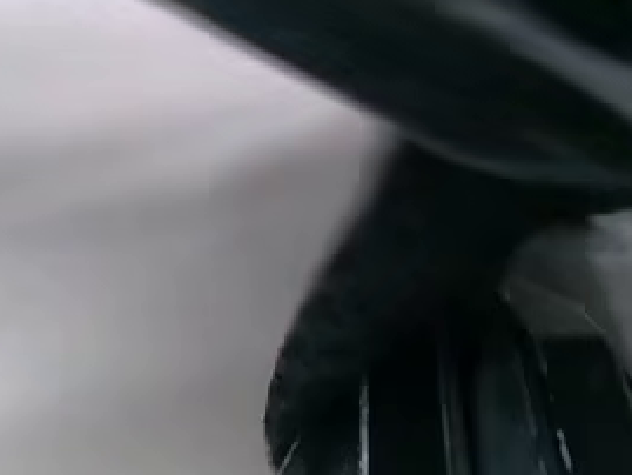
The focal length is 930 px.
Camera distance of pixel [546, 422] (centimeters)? That's 6.7 centimeters.
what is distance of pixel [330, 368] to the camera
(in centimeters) That's 7.3 centimeters.
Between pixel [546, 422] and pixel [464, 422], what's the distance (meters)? Roughly 0.006 meters.
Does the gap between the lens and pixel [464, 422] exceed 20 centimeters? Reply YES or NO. NO.
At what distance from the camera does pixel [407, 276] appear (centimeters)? I'd estimate 7.0 centimeters.
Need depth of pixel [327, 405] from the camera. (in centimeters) The depth is 7.0 centimeters.
